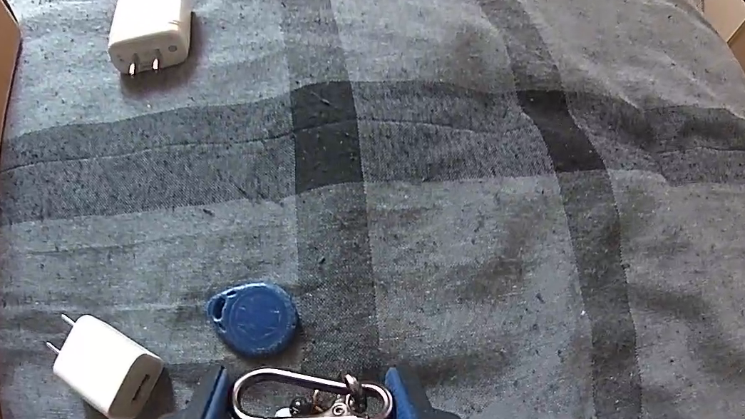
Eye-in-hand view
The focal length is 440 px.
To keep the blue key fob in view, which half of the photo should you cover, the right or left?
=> right
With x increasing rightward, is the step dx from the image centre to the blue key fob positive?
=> no
